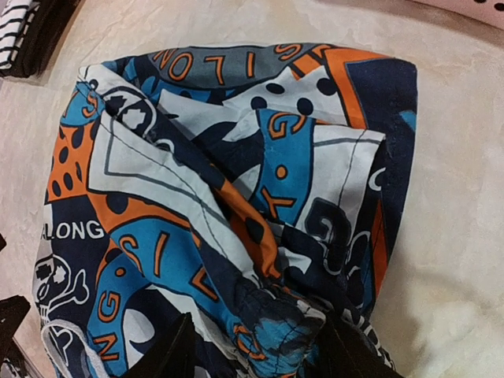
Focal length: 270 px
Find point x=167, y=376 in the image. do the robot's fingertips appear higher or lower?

In the image, the robot's fingertips appear higher than point x=167, y=376.

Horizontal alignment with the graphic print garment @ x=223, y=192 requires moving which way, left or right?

The graphic print garment @ x=223, y=192? left.

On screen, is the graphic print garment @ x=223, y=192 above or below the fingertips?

In the image, the graphic print garment @ x=223, y=192 is above the fingertips.

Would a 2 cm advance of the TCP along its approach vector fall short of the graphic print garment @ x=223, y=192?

yes

